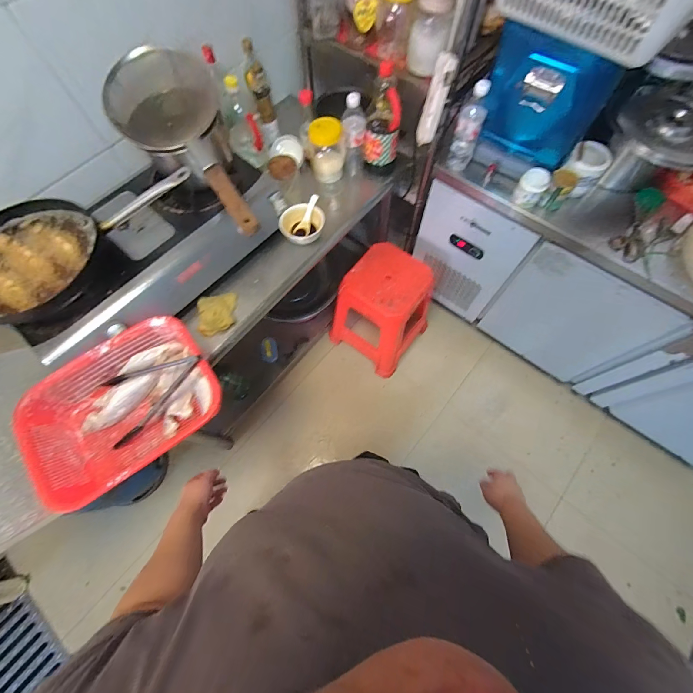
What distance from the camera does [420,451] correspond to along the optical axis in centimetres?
145.9

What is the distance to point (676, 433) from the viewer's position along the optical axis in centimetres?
129.3

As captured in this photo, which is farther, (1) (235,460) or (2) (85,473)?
(1) (235,460)

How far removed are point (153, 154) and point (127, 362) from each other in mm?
504

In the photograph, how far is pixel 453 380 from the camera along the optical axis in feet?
5.045

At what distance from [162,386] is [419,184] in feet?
3.488

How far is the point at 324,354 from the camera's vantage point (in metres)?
1.616

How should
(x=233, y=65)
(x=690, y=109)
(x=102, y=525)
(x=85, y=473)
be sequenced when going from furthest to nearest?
(x=102, y=525)
(x=233, y=65)
(x=690, y=109)
(x=85, y=473)

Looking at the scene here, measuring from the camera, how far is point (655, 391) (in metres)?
1.165

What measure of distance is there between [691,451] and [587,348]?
0.647 meters

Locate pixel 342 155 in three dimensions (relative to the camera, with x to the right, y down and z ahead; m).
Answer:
(-0.013, -0.588, 1.009)

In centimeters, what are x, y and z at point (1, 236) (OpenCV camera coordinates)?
(-80.4, -25.6, 76.1)

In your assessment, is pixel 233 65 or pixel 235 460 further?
pixel 235 460

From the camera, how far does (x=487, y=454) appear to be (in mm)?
1493

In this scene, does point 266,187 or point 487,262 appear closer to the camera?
point 266,187

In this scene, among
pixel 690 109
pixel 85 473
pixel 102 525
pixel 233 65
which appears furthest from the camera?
pixel 102 525

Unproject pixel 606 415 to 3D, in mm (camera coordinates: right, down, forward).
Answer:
(1139, 302, 1433)

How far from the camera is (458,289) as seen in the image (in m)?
1.392

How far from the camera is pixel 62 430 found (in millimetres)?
772

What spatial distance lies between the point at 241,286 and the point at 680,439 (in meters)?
1.752

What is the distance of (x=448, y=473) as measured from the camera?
4.739ft

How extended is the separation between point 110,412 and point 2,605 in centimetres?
122.4

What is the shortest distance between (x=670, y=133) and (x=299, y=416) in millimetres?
1522
